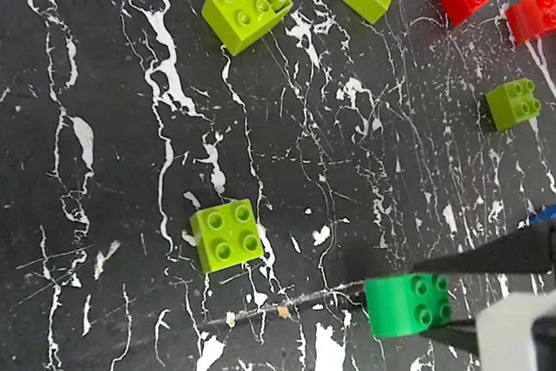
Jaw opening for the lime brick?
=> 34 mm
distance camera the lime brick
=> 232 mm
